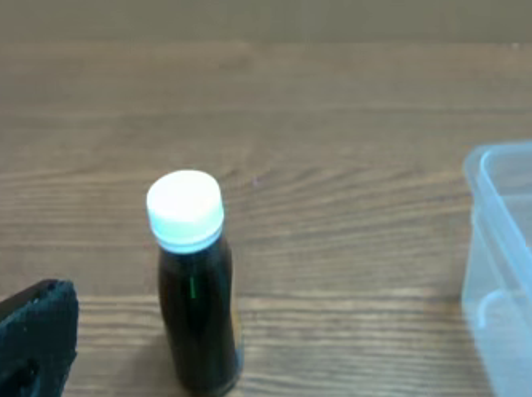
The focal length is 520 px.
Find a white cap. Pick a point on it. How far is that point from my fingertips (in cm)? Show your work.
Where the fingertips would meet: pixel (318, 310), depth ≈ 9.5 cm
White cap: pixel (184, 195), depth ≈ 20.5 cm
Ahead = object depth − fingertip depth = 20.5 − 9.5 = 11.0 cm
Right of the fingertips ≈ -5.4 cm
Down from the fingertips ≈ -0.7 cm
Straight-line distance = √(ahead² + right² + down²) = √(11.0² + (-5.4)² + (-0.7)²) = 12.3 cm
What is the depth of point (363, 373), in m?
0.262
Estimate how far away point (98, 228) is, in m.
0.347
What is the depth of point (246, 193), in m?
0.380
